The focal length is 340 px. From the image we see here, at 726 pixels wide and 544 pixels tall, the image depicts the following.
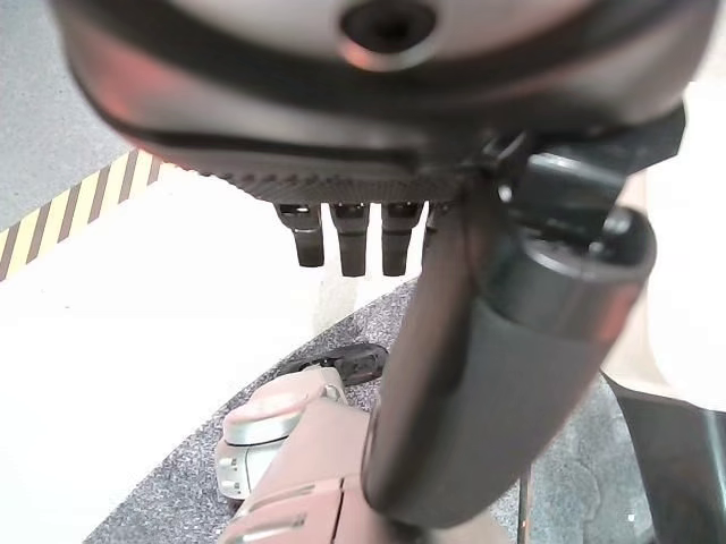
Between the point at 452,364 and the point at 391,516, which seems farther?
the point at 391,516

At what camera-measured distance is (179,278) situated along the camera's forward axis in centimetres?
67.0

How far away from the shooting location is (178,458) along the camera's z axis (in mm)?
606

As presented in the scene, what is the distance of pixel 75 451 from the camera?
59.1 centimetres

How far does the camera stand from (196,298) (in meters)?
0.66

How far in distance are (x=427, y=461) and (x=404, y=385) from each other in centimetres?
2.1

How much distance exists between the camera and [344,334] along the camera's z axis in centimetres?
67.6

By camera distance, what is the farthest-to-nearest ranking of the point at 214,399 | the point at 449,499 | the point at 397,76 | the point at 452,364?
the point at 214,399 → the point at 449,499 → the point at 452,364 → the point at 397,76

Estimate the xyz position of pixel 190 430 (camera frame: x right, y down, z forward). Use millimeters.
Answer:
(-335, 253, 616)

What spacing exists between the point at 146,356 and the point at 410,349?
701 millimetres

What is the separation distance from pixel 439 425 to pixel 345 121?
0.07m

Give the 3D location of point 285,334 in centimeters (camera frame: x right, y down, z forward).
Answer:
(-17.9, 9.0, 66.6)

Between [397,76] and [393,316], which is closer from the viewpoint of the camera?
[397,76]

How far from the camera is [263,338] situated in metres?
0.66

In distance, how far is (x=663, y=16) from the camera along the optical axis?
44 mm

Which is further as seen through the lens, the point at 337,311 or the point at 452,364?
the point at 337,311

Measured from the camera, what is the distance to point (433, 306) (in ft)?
0.27

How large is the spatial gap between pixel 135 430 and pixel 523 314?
0.75 meters

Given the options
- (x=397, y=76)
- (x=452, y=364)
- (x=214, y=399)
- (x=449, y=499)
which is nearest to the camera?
(x=397, y=76)

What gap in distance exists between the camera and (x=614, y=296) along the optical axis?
0.06 metres

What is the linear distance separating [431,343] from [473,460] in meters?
0.03

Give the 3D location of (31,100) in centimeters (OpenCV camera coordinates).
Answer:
(-73.6, -40.3, 70.9)

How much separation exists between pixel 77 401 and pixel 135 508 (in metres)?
0.21
